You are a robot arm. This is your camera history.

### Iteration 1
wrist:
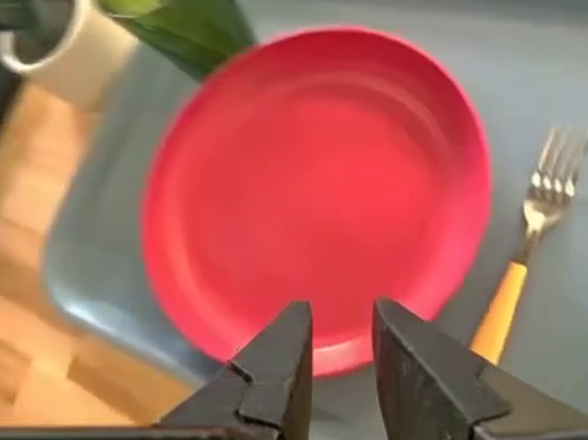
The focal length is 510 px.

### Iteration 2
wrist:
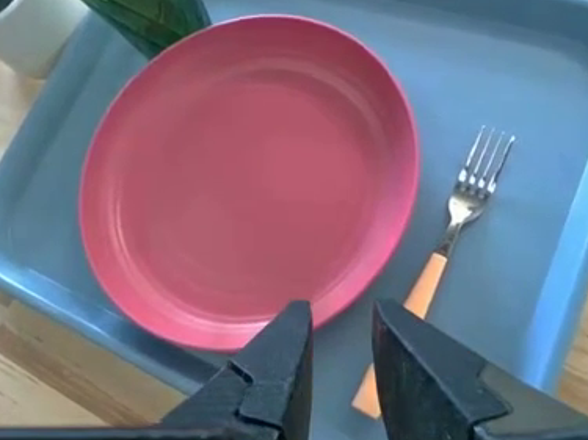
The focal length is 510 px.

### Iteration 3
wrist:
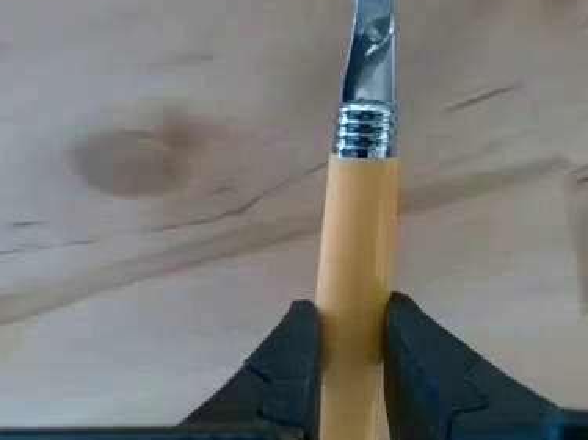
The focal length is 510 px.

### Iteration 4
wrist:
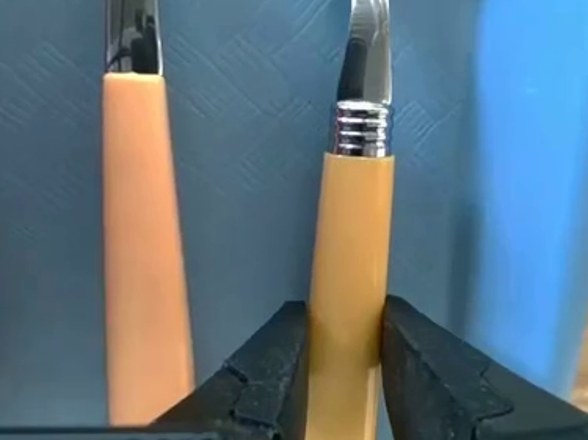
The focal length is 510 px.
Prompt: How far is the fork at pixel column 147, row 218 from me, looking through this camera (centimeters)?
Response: 9.5 cm

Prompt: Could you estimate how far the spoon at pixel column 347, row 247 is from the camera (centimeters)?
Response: 9.5 cm

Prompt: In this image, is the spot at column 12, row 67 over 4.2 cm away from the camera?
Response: yep

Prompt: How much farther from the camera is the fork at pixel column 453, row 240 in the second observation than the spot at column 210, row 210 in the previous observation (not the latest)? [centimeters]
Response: 20.6 cm

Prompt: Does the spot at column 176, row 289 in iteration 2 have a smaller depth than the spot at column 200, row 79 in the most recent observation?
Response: nope

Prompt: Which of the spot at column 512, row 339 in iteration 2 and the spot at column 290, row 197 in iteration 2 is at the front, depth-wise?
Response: the spot at column 512, row 339 in iteration 2

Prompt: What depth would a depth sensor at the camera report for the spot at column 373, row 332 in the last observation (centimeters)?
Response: 9.8 cm

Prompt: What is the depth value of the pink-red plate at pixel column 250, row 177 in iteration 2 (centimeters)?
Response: 38.8 cm

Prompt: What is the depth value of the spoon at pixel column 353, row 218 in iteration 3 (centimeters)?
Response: 9.8 cm

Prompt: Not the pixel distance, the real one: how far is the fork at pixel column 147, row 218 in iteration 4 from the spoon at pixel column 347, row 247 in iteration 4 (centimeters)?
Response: 3.8 cm

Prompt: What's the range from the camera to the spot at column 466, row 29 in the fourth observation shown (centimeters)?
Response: 10.2 cm

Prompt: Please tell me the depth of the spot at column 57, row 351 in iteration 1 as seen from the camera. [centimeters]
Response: 43.1 cm

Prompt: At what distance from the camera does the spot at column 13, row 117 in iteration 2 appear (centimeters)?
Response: 48.3 cm

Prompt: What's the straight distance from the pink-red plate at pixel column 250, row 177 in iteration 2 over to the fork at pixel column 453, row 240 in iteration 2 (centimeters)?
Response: 15.5 cm

